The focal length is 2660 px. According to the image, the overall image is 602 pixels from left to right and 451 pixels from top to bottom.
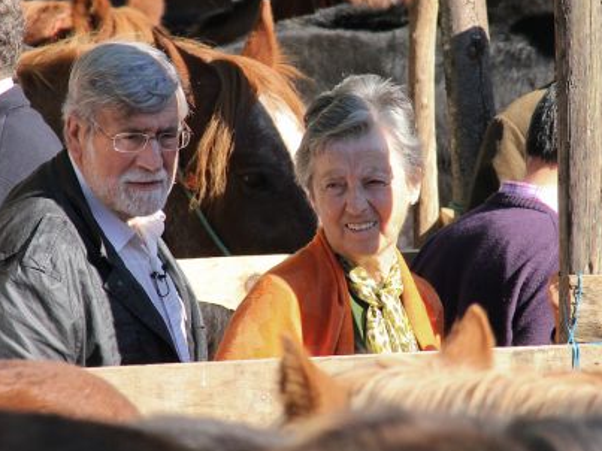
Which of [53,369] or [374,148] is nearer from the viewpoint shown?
[53,369]

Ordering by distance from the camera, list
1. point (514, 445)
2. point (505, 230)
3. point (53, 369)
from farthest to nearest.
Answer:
1. point (505, 230)
2. point (53, 369)
3. point (514, 445)

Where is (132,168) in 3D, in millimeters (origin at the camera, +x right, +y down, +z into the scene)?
(-417, -142, 6555)

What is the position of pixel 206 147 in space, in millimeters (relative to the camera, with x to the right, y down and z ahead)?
(-347, -289, 9791)

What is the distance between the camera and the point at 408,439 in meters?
2.34

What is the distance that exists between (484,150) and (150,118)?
305 centimetres

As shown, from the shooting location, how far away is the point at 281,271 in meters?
6.71

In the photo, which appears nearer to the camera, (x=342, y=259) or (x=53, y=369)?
(x=53, y=369)

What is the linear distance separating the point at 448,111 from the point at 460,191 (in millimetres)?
340

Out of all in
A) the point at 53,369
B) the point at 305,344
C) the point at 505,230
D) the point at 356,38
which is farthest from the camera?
the point at 356,38

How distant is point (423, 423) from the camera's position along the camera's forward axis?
2.42 metres

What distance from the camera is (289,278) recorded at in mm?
6640

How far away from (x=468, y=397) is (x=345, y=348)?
3615 millimetres

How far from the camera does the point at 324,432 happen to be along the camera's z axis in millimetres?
2442

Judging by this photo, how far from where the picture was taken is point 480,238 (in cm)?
774

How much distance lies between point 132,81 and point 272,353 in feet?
2.68

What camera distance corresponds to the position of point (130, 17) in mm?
11647

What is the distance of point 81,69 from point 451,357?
345cm

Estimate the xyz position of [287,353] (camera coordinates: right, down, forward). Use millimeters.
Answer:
(-16, 148, 3081)

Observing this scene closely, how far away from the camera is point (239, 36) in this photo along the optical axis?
1464 centimetres

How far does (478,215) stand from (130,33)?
12.1 feet

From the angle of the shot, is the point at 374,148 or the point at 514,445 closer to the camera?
the point at 514,445

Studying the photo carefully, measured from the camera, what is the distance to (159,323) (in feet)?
21.1
